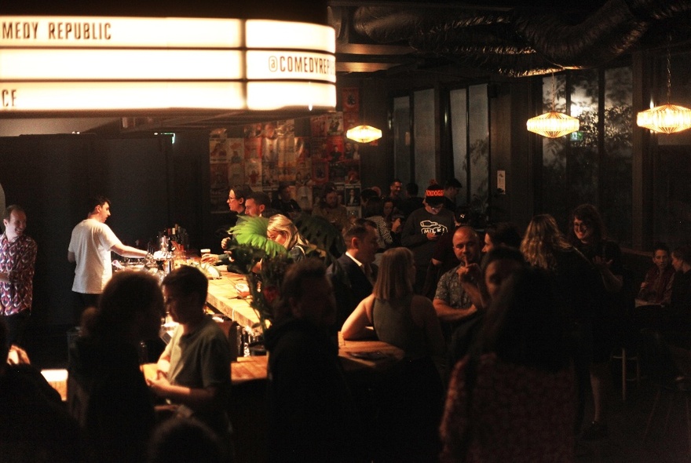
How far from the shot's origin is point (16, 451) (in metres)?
2.56

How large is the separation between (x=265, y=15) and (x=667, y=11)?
334cm

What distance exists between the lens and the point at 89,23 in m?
2.90

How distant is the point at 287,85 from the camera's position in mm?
3207

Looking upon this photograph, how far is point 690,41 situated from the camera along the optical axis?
30.7 ft

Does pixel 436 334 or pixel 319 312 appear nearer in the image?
pixel 319 312

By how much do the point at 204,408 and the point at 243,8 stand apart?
55.5 inches

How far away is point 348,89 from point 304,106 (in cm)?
1387

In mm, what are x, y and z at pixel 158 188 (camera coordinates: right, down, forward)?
(-2059, -470, 9914)

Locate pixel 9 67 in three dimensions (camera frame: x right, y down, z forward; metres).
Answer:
(-1.07, -0.52, 2.88)

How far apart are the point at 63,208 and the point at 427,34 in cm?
409

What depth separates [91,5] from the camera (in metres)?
2.89

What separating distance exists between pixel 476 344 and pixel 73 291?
21.2ft

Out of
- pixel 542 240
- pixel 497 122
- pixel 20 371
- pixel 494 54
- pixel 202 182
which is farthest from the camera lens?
pixel 497 122

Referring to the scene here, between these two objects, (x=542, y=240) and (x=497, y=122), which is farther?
(x=497, y=122)

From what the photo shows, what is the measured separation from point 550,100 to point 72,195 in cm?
669

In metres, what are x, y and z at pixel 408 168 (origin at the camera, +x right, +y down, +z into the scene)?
(1.17, -1.17, 16.64)

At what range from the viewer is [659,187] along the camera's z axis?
10242 mm

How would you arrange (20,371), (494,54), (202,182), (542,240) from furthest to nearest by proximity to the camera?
(202,182)
(494,54)
(542,240)
(20,371)

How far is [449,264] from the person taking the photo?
7.11 metres

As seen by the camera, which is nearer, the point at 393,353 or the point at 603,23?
the point at 393,353

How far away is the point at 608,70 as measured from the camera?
11188 mm

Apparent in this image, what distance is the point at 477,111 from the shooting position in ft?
46.9
